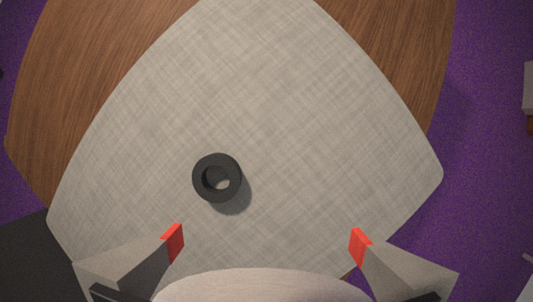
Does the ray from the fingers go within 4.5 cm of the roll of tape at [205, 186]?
no

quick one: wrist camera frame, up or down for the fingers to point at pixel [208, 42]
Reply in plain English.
In the camera picture, the jaws need to travel toward pixel [208, 42] by going up.

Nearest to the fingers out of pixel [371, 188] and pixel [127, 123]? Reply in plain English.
Between pixel [371, 188] and pixel [127, 123], the closer to the fingers is pixel [371, 188].

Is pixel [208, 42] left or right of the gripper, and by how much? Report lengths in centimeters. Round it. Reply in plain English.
Taken left-right from the claw, pixel [208, 42] is located 7 cm to the left.

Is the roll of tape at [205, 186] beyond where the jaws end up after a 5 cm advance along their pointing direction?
yes

